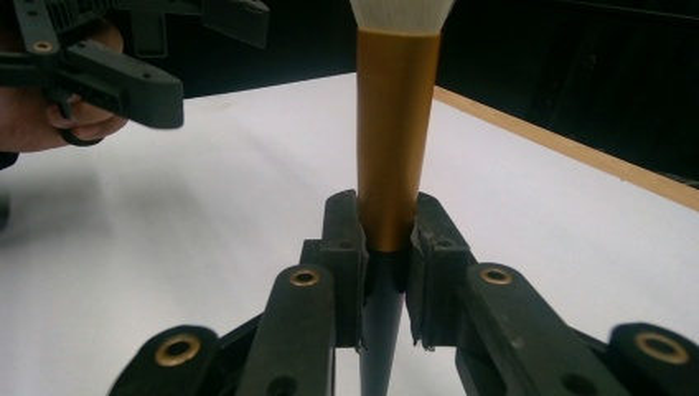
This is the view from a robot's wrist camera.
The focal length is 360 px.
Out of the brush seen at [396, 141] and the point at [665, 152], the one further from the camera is the point at [665, 152].
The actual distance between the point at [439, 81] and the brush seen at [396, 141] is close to 60.0 in.
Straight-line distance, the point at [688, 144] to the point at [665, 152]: 3.3 in.
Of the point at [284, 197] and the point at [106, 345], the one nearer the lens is the point at [106, 345].
